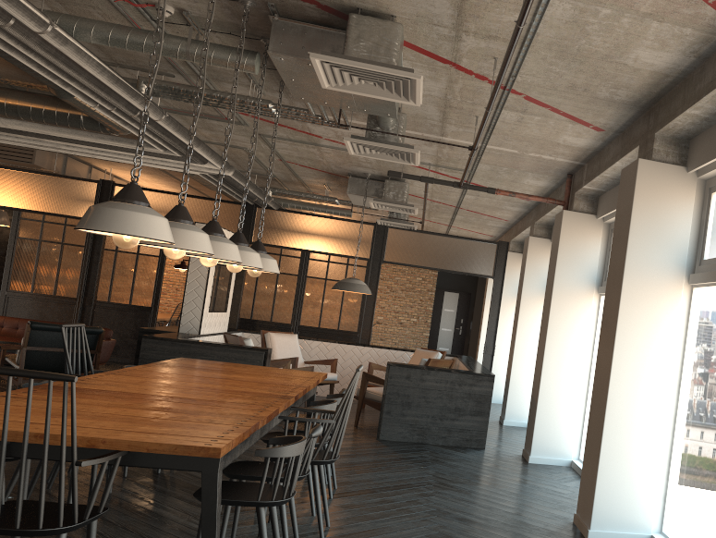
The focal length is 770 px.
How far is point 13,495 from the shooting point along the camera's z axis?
214 inches

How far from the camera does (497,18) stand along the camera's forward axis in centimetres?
439

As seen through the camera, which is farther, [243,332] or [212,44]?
[243,332]

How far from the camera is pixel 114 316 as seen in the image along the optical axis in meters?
14.1

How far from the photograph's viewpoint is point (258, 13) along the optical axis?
5238 mm

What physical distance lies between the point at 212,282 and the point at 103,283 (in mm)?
4612

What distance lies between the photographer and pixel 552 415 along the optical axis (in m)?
7.77

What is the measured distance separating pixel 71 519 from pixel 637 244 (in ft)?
11.7

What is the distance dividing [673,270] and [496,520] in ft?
7.16

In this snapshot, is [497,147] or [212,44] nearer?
[212,44]

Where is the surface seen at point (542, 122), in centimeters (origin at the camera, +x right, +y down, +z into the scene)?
(149, -123, 631)

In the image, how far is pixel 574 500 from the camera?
6.15 m

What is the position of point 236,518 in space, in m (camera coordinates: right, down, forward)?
(-0.62, 1.36, 4.54)

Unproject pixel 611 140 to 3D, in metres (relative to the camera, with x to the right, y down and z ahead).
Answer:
(2.13, -1.13, 6.43)

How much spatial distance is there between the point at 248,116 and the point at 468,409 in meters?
3.73

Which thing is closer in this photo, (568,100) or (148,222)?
(148,222)

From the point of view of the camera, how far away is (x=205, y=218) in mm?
13002

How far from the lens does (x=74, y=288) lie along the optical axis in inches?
557

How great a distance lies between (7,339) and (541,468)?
25.0 ft

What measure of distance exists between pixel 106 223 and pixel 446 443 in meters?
5.65

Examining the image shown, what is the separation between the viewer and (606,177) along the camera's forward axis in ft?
22.5

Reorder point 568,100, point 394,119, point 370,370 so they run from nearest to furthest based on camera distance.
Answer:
point 568,100, point 394,119, point 370,370

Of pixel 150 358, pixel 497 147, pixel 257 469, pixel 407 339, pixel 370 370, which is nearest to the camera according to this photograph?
pixel 257 469
